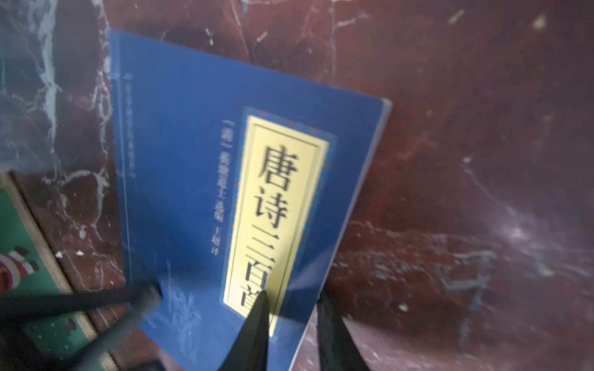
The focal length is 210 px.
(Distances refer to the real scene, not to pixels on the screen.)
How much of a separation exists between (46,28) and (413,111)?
0.216 m

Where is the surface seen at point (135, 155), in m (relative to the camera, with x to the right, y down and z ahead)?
(-0.091, -0.014, 0.121)

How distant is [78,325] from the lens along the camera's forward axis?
0.227 metres

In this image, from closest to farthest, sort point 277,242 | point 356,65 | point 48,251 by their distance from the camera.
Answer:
point 356,65 < point 277,242 < point 48,251

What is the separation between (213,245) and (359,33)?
0.104 m

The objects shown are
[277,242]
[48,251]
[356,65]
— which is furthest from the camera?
[48,251]

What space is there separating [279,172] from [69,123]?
0.561ft

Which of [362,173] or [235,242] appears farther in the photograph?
[235,242]

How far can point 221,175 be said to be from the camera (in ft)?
0.308

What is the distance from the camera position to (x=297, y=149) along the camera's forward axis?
0.077 m

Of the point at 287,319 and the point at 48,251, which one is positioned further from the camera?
the point at 48,251

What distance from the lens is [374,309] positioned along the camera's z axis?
0.087 meters

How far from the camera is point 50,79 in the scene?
144 mm

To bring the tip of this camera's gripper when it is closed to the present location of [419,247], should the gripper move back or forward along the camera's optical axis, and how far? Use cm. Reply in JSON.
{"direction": "back", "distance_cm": 2.1}

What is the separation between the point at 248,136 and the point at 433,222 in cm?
7.3

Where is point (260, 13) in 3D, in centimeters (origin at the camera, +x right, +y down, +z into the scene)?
(-1.1, -5.8, 7.7)

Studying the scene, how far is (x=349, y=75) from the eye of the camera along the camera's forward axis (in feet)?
0.230

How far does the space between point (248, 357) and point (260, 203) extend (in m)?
0.048

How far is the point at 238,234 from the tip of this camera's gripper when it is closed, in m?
0.038

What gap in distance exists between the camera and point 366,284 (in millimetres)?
86

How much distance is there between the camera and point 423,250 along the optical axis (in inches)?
2.89

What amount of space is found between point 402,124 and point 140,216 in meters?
0.151

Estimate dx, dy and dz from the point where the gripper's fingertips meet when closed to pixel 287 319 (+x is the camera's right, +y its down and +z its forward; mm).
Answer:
(-3, 9, 2)

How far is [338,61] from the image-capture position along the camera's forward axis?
0.070m

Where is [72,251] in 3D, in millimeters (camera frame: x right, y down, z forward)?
(-213, 63, 203)

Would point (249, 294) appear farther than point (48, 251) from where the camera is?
No

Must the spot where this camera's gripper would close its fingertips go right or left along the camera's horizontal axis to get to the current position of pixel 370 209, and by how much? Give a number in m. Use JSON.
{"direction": "right", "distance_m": 0.029}
